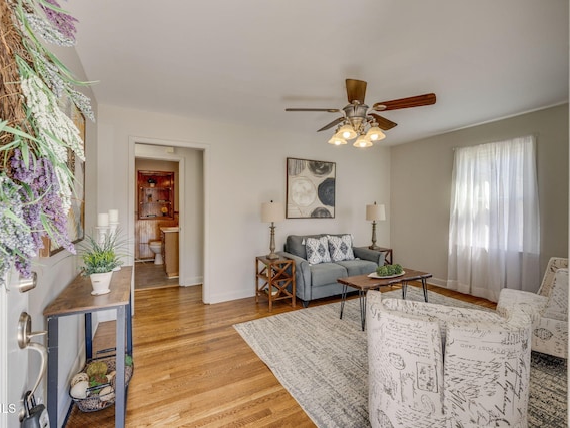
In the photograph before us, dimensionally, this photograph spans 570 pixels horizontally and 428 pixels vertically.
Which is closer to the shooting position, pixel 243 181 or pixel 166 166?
pixel 243 181

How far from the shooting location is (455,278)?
14.6ft

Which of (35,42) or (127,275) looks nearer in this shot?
(35,42)

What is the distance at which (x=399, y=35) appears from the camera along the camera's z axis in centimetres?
194

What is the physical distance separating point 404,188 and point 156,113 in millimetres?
4561

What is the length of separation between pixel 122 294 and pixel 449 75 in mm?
3305

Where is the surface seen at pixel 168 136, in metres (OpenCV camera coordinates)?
(-1.59, -1.06, 3.63)

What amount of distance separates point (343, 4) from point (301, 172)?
9.84 ft

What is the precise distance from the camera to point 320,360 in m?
2.37

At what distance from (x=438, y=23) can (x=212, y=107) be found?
2482 mm

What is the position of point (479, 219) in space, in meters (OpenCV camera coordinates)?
(2.99, 0.08, 4.11)

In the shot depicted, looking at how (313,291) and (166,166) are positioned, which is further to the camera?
(166,166)

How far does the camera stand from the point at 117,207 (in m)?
3.37

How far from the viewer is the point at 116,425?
5.00 ft

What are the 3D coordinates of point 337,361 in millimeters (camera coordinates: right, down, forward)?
(458, 1301, 2349)

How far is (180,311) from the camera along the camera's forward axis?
11.6 feet

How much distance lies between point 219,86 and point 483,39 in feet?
7.53

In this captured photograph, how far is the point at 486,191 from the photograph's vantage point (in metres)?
4.02

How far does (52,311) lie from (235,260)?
2717mm

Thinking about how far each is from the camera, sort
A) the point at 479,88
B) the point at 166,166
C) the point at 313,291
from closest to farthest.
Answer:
the point at 479,88, the point at 313,291, the point at 166,166

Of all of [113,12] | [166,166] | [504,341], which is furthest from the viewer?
[166,166]

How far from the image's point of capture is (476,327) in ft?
3.99

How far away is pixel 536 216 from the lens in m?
3.50
